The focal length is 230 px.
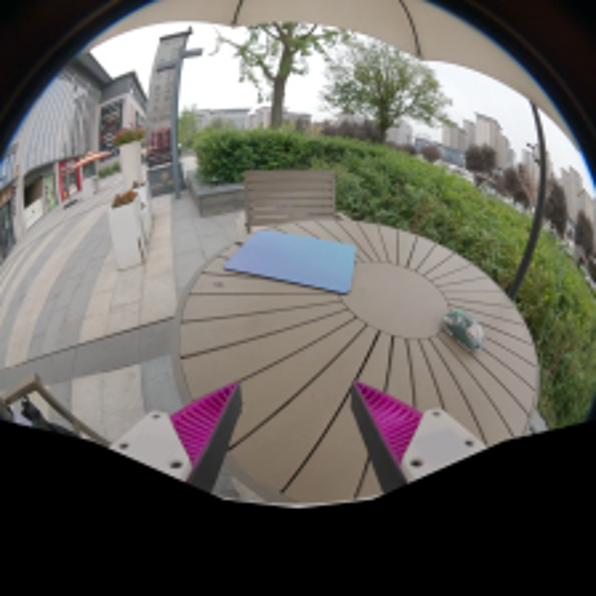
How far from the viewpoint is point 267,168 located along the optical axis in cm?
315.2

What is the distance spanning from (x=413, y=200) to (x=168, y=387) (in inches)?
95.41

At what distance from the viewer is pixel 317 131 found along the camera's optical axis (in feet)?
15.37

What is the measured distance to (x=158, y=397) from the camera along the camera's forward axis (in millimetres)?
902

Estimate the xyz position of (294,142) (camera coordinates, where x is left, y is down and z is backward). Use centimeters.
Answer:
(6.9, -244.4, -309.1)

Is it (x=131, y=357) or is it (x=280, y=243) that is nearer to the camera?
(x=280, y=243)

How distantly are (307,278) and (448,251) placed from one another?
52.3 centimetres

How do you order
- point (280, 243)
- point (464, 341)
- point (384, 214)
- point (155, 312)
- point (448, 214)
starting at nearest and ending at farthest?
point (464, 341), point (280, 243), point (155, 312), point (448, 214), point (384, 214)

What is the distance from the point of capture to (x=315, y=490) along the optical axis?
6.31 inches

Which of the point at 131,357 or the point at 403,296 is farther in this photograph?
the point at 131,357

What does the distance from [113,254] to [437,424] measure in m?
2.99

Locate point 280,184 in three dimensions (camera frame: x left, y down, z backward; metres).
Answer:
(0.089, -0.566, -1.078)

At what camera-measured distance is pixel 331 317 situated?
36.2 centimetres

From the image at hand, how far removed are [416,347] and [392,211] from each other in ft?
7.29

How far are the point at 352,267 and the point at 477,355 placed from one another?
1.022 ft

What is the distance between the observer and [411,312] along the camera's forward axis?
0.38 meters

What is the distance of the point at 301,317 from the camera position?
0.36 meters

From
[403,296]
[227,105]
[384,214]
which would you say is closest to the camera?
[403,296]

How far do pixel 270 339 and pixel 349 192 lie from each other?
2.50 metres

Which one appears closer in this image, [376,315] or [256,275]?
[376,315]

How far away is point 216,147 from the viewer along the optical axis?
2.62 meters

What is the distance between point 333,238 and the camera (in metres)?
0.61

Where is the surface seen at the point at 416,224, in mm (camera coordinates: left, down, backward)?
(-1080, -662, -1866)
